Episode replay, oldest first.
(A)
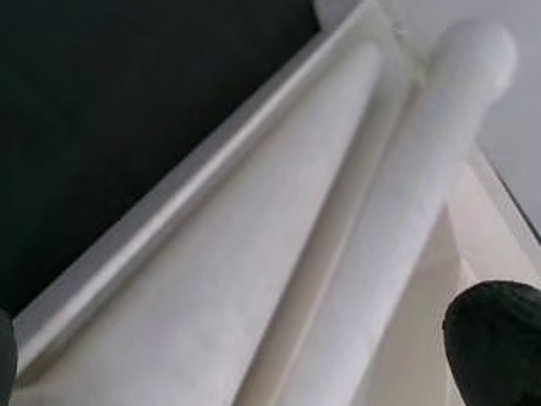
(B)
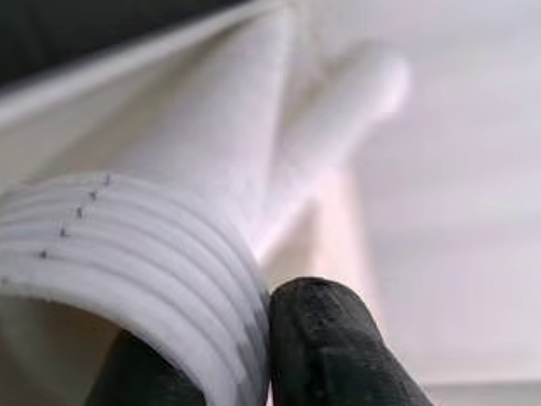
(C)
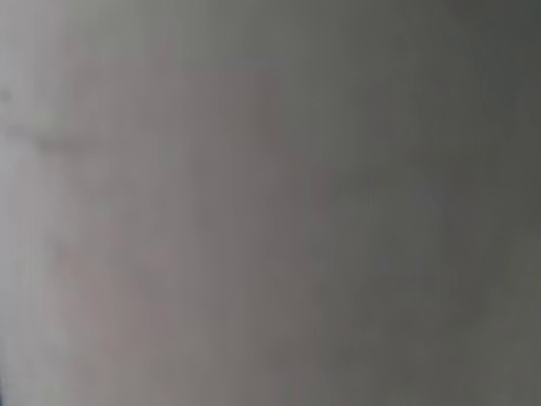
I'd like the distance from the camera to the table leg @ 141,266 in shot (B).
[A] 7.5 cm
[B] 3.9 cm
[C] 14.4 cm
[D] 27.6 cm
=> A
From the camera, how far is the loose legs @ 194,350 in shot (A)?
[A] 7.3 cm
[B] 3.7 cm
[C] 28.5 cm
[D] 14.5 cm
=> D
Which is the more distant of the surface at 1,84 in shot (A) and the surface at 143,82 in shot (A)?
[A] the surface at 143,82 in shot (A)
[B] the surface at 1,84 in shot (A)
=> A
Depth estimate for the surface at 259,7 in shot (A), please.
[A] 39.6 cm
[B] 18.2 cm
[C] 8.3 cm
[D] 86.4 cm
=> A
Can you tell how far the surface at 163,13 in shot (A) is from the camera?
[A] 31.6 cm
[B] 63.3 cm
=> A
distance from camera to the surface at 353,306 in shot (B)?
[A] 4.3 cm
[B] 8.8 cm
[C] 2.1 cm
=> B
